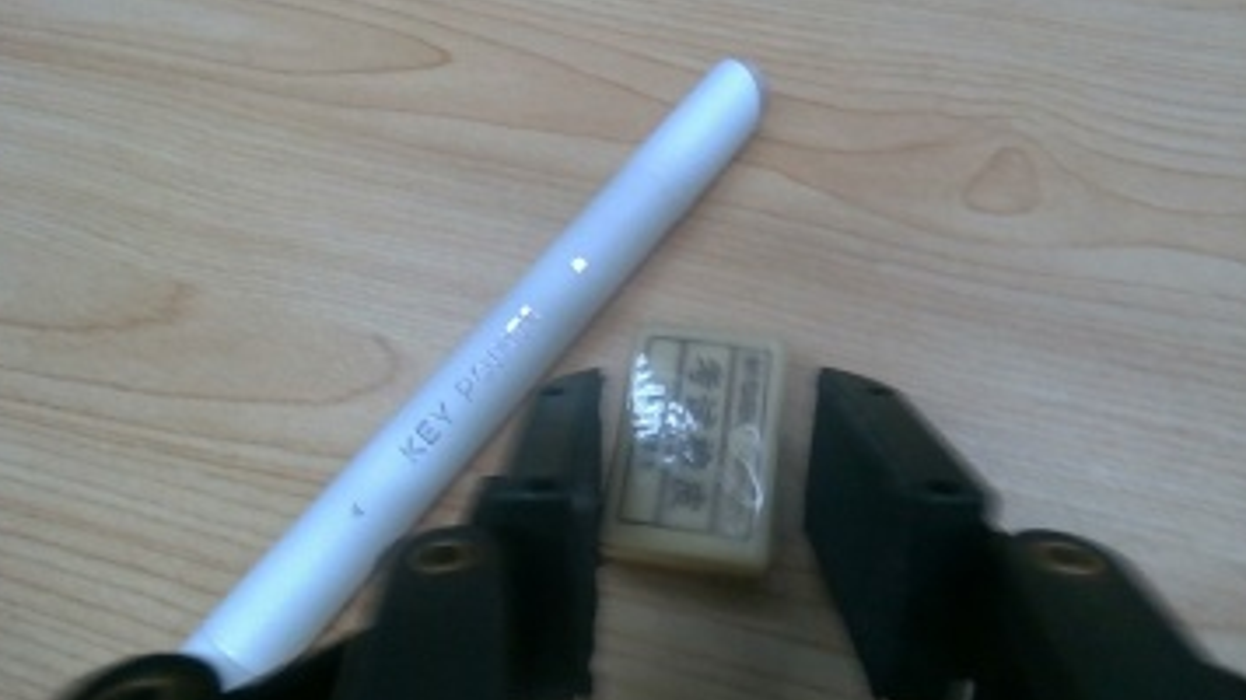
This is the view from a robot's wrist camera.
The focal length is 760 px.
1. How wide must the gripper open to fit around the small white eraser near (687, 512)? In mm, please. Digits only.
21
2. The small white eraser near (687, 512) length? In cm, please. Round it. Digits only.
3
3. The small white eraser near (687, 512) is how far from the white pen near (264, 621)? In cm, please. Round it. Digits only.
6
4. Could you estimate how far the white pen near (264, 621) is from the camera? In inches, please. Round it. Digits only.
4
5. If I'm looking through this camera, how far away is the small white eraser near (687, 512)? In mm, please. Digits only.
100
